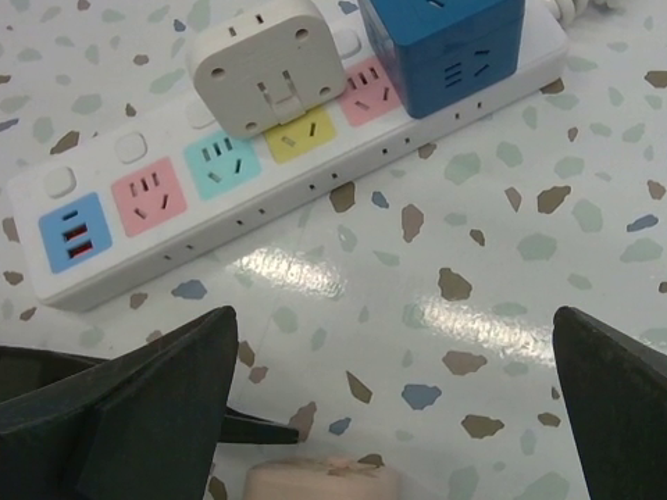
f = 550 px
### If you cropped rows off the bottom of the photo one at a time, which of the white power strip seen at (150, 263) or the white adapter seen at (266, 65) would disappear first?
the white power strip

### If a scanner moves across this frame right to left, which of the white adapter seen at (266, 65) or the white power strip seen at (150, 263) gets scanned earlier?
the white adapter

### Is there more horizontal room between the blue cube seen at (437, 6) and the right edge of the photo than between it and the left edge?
no

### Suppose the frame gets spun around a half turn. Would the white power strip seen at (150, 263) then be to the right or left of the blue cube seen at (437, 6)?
right

